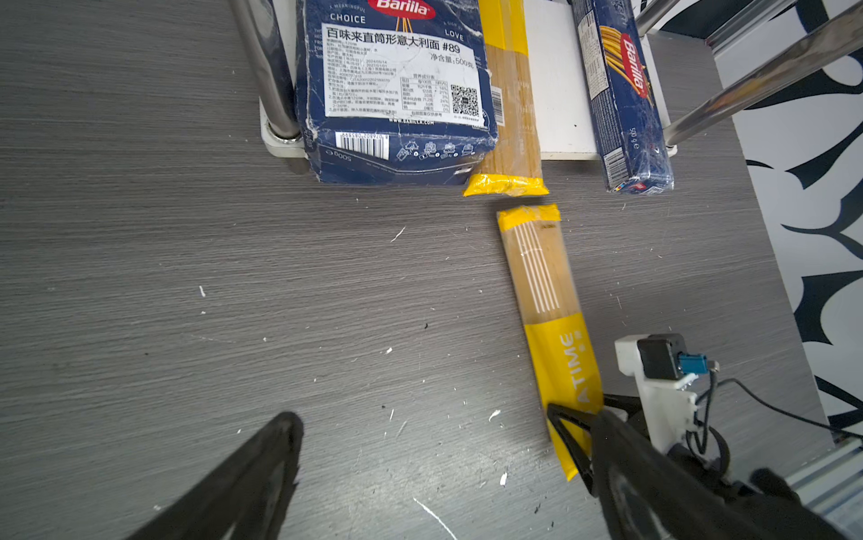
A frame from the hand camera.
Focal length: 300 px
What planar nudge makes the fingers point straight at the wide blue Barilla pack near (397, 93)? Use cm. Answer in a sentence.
Translate 3.0cm left and 9.0cm up.
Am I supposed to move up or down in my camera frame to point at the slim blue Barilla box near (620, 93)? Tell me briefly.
Direction: up.
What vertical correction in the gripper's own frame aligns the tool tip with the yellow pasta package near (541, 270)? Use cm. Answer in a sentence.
Shift 7.3cm down.
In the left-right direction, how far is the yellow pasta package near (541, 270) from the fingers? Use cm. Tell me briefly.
11.3cm right, roughly.
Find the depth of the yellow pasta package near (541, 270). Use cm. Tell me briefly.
Depth: 33.5cm.
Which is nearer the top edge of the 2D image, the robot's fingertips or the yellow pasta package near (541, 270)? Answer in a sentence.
The yellow pasta package near (541, 270) is nearer the top of the 2D image than the robot's fingertips.
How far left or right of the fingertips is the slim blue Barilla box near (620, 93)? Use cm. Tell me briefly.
Looks like 20.8cm right.
